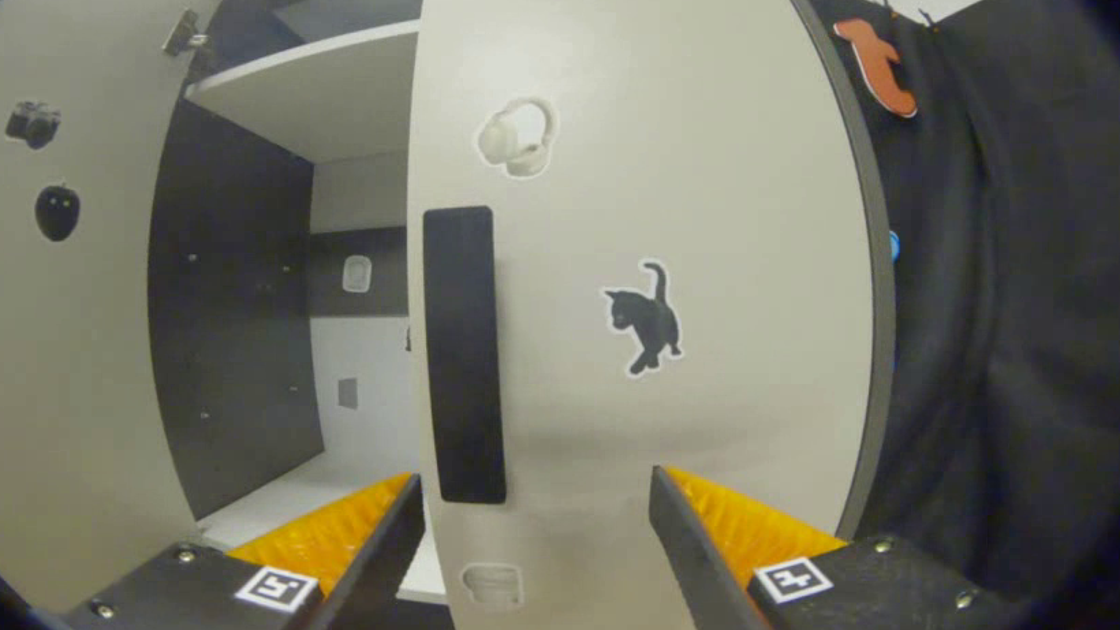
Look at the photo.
Can you estimate how far the black cat sticker at (641, 315) is from the headphone sticker at (512, 140)?
(A) 6 centimetres
(B) 23 centimetres
(C) 3 centimetres
(D) 12 centimetres
D
What distance separates the headphone sticker at (512, 140) from the camera?
(A) 21 centimetres
(B) 10 centimetres
A
the long black bar handle at (458, 226) how wide
(A) 2 centimetres
(B) 3 centimetres
(C) 1 centimetre
B
